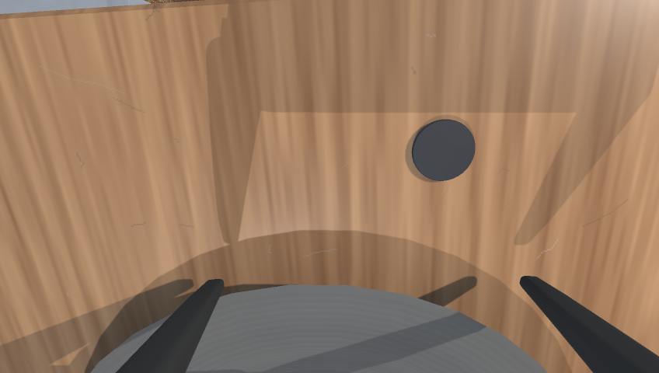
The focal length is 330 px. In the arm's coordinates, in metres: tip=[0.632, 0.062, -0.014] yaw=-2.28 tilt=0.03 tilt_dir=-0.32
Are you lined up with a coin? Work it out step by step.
Coin: pixel (443, 150)
Going straight down, the gripper lands at: (368, 263)
Error right in the image ≈ 0.025 m
Error up in the image ≈ 0.045 m
Image right, in the arm's axes = (cos(yaw), sin(yaw)) = (cos(-2.28), sin(-2.28)) = (-0.651, -0.759)
Image up, in the arm's axes = (-sin(yaw), cos(yaw)) = (0.759, -0.651)
Move = error right * image right + error up * image up = 0.025 * (-0.651, -0.759) + 0.045 * (0.759, -0.651) = (0.018, -0.048) m
New position = tip + move = (0.632, 0.062) + (0.018, -0.048) = (0.650, 0.014) m
Distance to move = sqrt(0.018^2 + (-0.048)^2) = 0.051 m
Lined up (within 0.02 m)? 0.051 >= 0.02, so no
